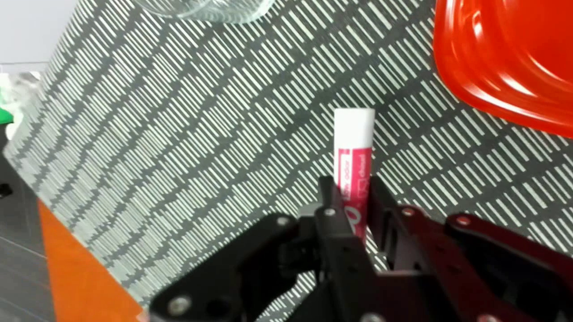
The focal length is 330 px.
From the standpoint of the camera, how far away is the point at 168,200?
0.353 meters

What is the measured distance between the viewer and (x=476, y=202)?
257 mm

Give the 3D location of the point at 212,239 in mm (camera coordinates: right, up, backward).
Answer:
(-82, -83, -352)

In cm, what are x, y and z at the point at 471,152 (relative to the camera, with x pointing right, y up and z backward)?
(13.6, 0.7, -24.6)

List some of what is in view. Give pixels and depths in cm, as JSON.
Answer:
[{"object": "pink-and-white marker", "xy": [353, 138], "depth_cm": 14.9}]

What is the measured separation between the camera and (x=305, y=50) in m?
0.259

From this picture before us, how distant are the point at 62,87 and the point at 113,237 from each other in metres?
0.182

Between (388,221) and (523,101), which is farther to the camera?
(523,101)

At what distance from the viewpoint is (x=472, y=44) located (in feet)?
0.697

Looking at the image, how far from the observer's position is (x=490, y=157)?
243mm

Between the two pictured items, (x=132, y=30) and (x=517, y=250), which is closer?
(x=517, y=250)

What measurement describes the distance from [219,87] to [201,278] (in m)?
0.226

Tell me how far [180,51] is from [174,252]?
0.222 meters

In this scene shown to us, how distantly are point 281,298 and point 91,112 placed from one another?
0.935 feet

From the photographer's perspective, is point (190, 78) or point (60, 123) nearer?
point (190, 78)

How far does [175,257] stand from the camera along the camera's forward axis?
38.0 cm

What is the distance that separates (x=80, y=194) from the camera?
15.53 inches

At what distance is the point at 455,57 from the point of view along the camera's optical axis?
21.9 centimetres
